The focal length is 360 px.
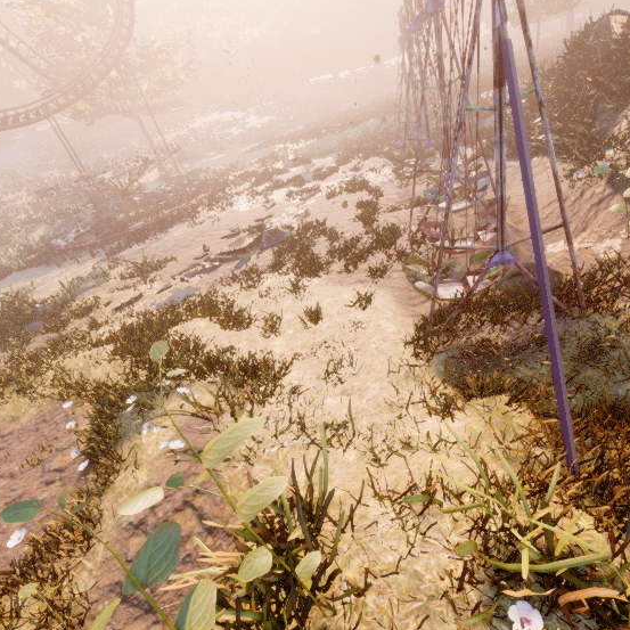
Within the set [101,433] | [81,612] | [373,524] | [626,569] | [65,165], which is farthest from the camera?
[65,165]

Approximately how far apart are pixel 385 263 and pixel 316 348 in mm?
3689

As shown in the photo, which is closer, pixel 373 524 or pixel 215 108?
pixel 373 524

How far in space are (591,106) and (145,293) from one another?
1932cm

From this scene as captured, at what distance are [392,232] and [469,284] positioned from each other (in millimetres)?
4952

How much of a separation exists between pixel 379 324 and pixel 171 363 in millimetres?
5071

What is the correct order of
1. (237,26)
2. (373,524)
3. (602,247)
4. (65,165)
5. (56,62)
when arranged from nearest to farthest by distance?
1. (373,524)
2. (602,247)
3. (56,62)
4. (65,165)
5. (237,26)

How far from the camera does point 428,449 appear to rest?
5411 millimetres

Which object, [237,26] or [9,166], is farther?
[237,26]

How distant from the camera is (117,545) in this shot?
214 inches

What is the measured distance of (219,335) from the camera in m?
10.5

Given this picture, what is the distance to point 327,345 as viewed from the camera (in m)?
8.67

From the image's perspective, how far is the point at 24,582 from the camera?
5.22 m

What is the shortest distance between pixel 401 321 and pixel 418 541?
574cm

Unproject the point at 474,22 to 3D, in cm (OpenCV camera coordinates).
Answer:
(213, -389, 486)

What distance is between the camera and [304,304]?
35.3 feet

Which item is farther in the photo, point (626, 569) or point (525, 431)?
point (525, 431)

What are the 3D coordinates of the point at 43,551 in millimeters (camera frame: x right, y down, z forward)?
(-4066, 3570, 5574)

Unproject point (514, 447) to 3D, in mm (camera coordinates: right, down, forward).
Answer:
(2848, 1890, 5048)

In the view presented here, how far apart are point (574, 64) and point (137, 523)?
22.1 meters

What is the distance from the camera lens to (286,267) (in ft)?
44.4

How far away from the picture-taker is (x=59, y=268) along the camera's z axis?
77.5 ft

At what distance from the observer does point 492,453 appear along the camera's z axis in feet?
16.2
